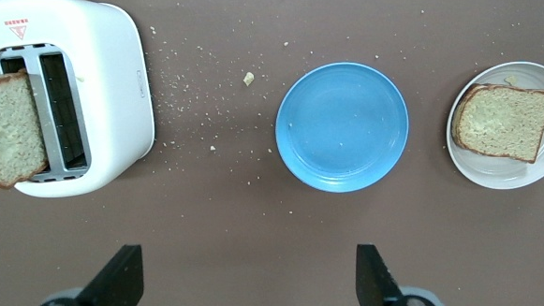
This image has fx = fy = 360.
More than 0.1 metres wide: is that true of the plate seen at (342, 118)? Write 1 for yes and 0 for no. 1
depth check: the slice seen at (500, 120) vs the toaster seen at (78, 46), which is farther The slice
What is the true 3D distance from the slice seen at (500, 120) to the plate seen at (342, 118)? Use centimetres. 24 centimetres
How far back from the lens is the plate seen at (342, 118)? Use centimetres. 55 centimetres
